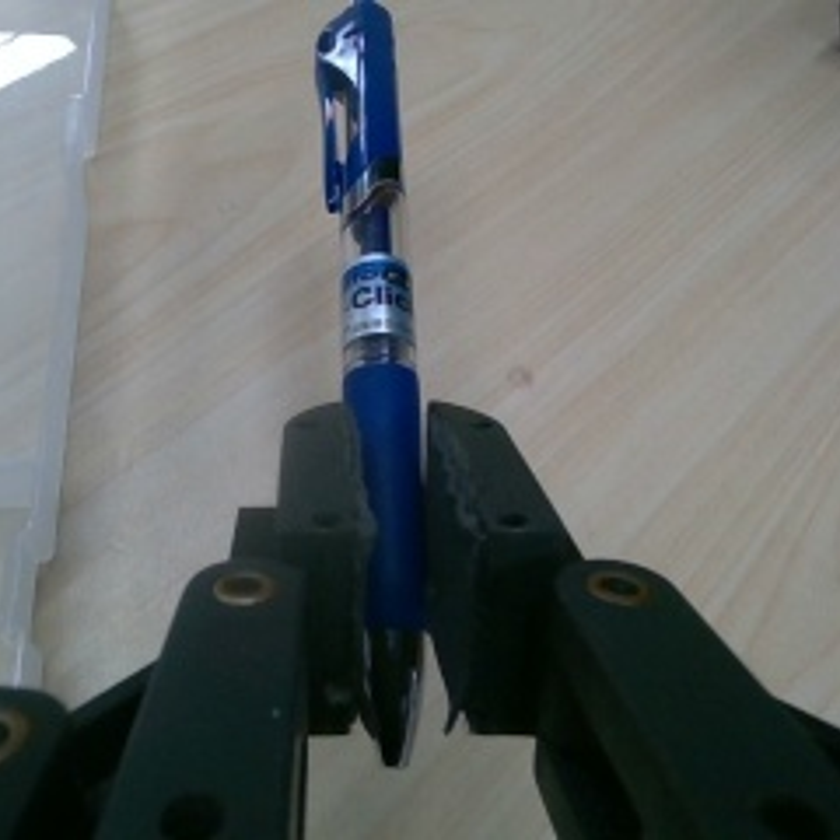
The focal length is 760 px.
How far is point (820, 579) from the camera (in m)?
0.166
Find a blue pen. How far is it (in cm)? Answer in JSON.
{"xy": [355, 47], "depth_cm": 14.8}
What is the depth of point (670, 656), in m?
0.062
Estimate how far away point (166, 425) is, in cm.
16.5
